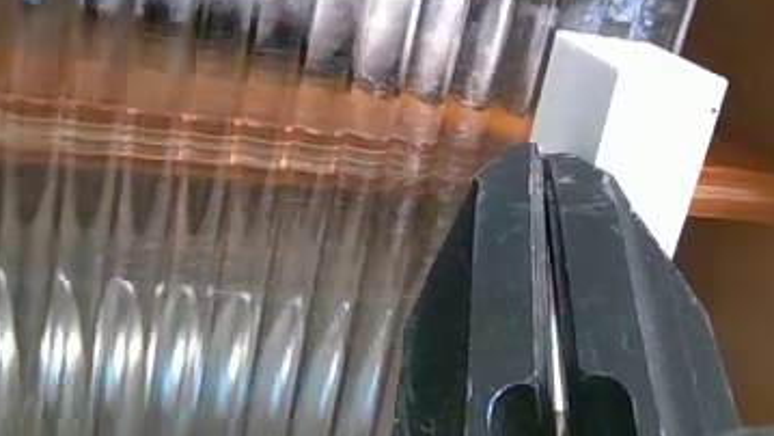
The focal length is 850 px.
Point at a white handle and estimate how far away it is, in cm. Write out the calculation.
Location: (634, 128)
Opposite edges: (537, 108), (702, 163)
Size in the image = √((702 - 537)² + (163 - 108)²) = 174 px
True size ≈ 2.4 cm
Distance from the camera = focal length × true size / size in the image = 850 × 2.4 / 174 = 11.7 cm
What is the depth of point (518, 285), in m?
0.079
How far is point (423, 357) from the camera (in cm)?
7.7
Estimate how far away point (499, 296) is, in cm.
7.8
